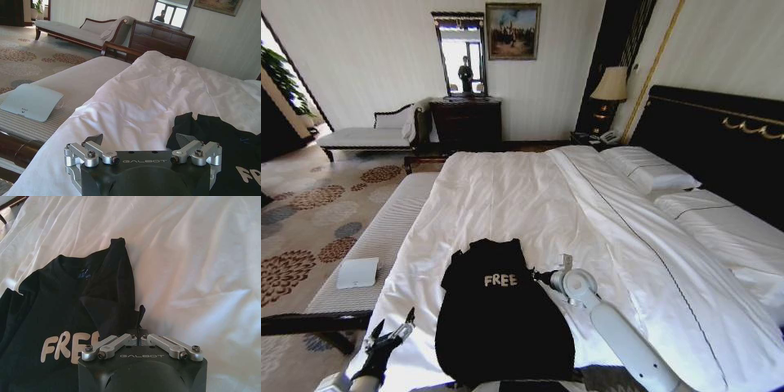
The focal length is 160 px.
How far are pixel x=148, y=34 and the shirt at x=220, y=135 from each other in centimetres? Say it as you would aloud.

two hundred eighty-eight centimetres

What is the depth value of pixel x=253, y=69 in centimetres? Say it as you would aloud.

three hundred thirty centimetres

So how far away from us is the shirt at x=220, y=135 in this picture in centimetres? Say it as you would aloud.

fifty centimetres

I'd like the distance from the camera to pixel x=113, y=67. Report lengths in centimetres. Say it as you would aloud.

one hundred fifty centimetres

Need depth of pixel x=1, y=142 from the camera. Report lengths in centimetres. Say it as you would aloud.

thirty-five centimetres

